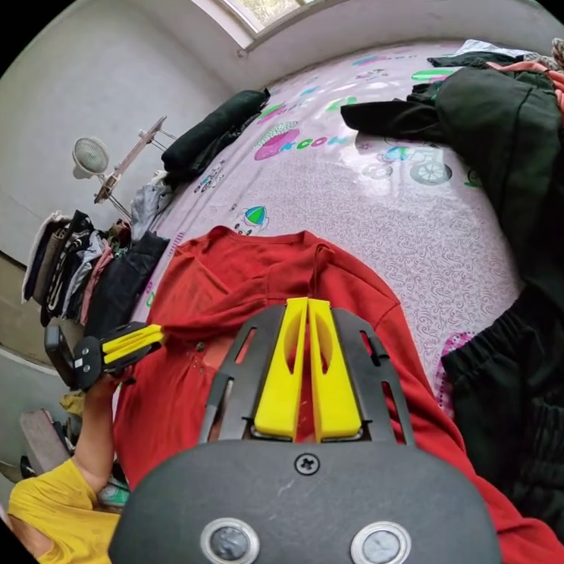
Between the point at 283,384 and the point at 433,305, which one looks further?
the point at 433,305

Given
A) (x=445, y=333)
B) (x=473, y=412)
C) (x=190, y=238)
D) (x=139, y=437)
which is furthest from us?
(x=190, y=238)

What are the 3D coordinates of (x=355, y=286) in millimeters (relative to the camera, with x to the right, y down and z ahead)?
(81, 4, 226)

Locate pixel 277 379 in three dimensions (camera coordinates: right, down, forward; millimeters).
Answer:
(-2, 35, 71)

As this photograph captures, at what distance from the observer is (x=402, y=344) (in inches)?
6.63

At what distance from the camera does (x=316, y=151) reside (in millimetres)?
440

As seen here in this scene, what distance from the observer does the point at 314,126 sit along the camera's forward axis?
520mm

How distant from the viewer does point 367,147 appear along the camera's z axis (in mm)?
349

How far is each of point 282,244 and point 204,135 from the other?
0.958 meters

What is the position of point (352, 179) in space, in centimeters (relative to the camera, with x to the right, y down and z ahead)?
(11.6, -17.8, 33.0)

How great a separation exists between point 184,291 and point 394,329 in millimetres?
424

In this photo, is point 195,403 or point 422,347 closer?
point 422,347

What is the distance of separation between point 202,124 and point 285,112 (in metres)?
0.454

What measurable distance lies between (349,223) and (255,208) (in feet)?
0.796

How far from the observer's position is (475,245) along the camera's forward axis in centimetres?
17.3

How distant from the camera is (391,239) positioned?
0.788 ft

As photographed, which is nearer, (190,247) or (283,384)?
(283,384)

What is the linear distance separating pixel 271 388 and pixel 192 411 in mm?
317

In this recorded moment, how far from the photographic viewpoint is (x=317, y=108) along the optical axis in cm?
59.8

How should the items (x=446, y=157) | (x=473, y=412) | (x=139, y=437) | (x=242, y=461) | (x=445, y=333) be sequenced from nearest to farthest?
(x=242, y=461)
(x=473, y=412)
(x=445, y=333)
(x=446, y=157)
(x=139, y=437)

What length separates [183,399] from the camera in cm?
31.7

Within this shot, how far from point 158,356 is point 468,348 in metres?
0.549

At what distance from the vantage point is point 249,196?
0.504m
